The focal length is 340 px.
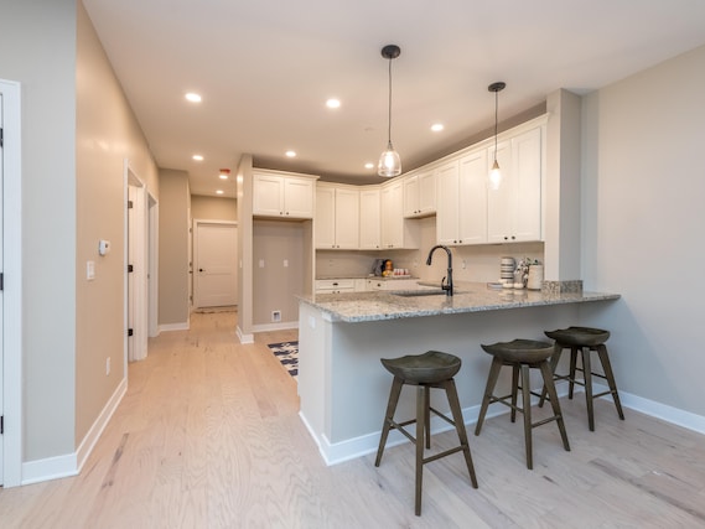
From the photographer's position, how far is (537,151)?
10.1ft

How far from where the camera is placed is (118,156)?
2821mm

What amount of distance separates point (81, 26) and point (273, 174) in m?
2.89

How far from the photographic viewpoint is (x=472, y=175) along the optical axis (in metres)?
3.77

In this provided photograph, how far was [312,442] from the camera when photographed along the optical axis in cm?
222

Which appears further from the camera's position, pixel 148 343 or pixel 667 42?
pixel 148 343

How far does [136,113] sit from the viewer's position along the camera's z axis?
3426 millimetres

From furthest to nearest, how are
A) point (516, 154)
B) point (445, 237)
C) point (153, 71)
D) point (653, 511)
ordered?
point (445, 237) → point (516, 154) → point (153, 71) → point (653, 511)

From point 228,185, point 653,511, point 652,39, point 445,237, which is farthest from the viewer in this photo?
point 228,185

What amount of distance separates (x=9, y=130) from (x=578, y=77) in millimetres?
3841

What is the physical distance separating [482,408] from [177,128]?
406 centimetres

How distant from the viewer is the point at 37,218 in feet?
6.04

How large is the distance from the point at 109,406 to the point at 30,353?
0.96m

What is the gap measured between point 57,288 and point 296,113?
2.45 m

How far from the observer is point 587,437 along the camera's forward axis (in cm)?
224

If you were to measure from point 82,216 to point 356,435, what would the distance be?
212 cm

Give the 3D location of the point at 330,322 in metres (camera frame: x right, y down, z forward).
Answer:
(-0.13, 0.35, 2.00)

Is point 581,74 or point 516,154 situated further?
point 516,154

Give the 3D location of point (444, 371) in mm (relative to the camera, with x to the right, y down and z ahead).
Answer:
(468, 542, 1695)

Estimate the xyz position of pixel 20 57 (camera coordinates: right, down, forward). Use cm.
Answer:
(-174, -109, 181)

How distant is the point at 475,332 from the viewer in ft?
8.15

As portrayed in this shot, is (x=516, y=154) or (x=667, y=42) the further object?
(x=516, y=154)

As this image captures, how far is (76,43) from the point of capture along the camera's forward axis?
6.24ft
